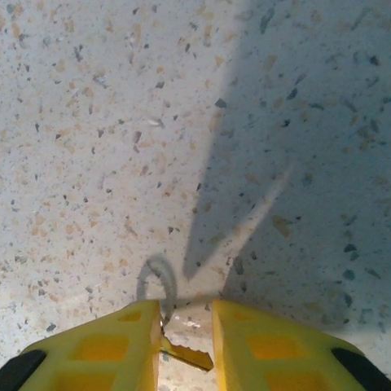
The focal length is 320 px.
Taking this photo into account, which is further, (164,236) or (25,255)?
(25,255)

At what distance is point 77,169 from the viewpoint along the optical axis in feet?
0.33

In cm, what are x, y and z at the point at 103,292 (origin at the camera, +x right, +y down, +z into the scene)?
(-3.1, 3.3, 10.7)

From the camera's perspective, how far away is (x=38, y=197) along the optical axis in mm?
109

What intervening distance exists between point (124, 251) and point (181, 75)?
2.19 inches

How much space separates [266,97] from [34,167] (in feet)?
0.26

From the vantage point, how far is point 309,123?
77 millimetres

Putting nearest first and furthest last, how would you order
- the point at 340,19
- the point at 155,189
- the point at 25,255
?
the point at 340,19 < the point at 155,189 < the point at 25,255

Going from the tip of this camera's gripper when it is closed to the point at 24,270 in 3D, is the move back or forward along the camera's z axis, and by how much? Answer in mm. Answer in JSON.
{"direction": "forward", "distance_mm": 25}

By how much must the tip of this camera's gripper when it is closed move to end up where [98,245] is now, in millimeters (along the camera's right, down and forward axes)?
(-29, -19, 11)

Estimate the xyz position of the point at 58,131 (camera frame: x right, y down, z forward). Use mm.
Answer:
(-44, -21, 101)

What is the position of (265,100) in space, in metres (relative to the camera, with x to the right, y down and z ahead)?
(0.017, -0.023, 0.079)

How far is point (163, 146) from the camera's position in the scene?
0.09m

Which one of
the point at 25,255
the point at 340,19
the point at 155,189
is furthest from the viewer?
the point at 25,255

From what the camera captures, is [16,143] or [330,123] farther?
[16,143]

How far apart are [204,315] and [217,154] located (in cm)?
4.8

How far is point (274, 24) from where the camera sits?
0.07 m

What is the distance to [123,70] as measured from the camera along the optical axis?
90 millimetres

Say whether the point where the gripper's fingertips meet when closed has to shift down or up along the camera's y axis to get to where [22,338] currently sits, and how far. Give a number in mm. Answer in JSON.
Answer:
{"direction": "down", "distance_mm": 23}

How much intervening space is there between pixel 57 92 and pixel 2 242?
6.3 cm

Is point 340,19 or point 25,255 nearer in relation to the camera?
point 340,19

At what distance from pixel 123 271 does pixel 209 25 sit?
76mm

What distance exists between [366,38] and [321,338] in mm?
65

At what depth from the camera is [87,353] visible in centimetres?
7.1

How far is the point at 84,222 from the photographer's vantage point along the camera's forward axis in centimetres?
10.4

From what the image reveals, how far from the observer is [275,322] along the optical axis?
75 mm

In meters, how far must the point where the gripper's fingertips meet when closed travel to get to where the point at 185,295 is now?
0.006
